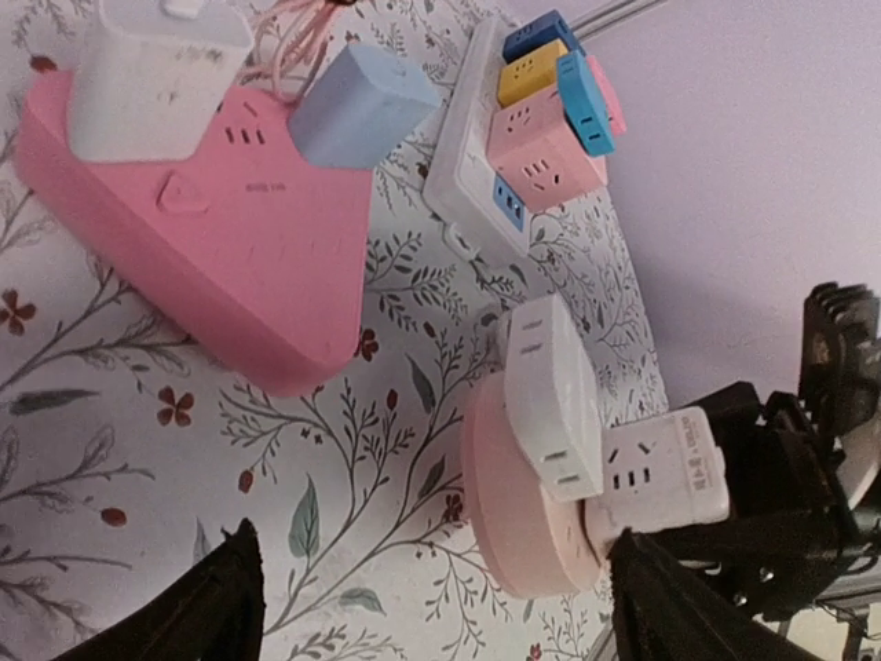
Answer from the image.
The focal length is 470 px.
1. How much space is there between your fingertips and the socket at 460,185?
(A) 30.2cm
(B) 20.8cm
B
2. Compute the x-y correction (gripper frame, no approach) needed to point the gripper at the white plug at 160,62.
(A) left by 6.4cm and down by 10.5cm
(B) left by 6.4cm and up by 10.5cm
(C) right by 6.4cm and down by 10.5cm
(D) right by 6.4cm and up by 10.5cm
B
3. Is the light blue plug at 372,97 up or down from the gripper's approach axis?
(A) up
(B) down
A
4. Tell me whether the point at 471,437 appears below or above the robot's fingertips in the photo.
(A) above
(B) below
A
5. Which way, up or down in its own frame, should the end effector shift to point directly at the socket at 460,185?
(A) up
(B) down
A
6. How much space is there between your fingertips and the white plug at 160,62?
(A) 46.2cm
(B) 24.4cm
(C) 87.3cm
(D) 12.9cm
D
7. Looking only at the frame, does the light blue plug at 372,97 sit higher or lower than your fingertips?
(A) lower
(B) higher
B
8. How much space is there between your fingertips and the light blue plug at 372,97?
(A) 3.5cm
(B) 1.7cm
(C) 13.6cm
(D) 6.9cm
C
